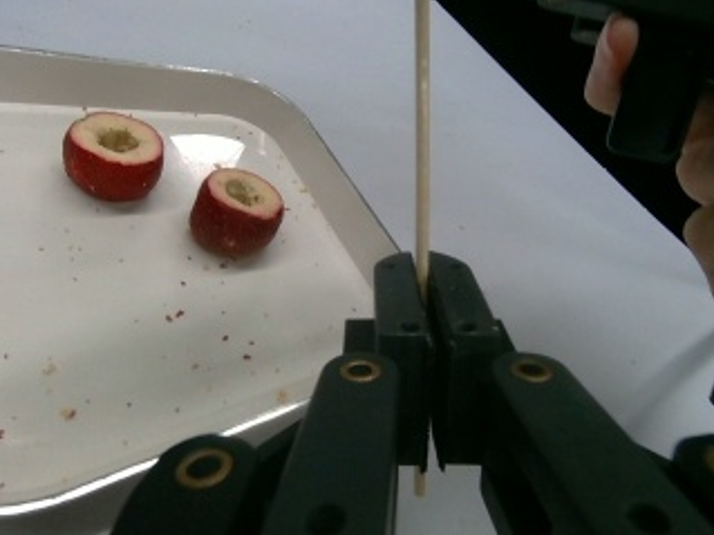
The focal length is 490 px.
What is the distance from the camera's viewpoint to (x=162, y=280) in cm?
15.0

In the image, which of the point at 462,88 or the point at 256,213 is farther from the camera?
the point at 462,88

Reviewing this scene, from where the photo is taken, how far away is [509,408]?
62 millimetres

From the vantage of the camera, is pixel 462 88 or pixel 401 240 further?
pixel 462 88

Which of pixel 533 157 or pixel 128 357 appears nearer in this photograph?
pixel 128 357

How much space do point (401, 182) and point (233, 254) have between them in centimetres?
12.4

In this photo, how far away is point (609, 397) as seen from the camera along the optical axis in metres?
0.22

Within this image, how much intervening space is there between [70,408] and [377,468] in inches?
3.81

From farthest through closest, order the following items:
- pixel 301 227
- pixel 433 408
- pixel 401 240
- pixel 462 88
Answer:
pixel 462 88 → pixel 401 240 → pixel 301 227 → pixel 433 408

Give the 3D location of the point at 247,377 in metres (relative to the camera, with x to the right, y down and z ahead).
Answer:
(-0.032, 0.032, 0.143)

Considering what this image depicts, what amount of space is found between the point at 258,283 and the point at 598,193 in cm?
33.1

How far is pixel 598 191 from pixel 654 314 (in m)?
0.14

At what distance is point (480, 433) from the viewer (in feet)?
0.24

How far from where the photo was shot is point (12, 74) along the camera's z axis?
0.17 m

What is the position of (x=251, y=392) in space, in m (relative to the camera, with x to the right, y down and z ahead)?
(-0.030, 0.036, 0.140)

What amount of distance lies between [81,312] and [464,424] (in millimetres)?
109

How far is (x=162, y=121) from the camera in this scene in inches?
7.81

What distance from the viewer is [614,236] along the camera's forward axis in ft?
1.14

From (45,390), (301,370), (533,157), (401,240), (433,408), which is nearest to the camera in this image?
(433,408)

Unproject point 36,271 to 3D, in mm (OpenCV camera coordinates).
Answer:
(-88, 1, 134)

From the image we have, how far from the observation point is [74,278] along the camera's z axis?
13.8cm

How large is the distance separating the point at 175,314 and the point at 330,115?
16.4cm

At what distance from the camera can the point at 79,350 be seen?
126 mm
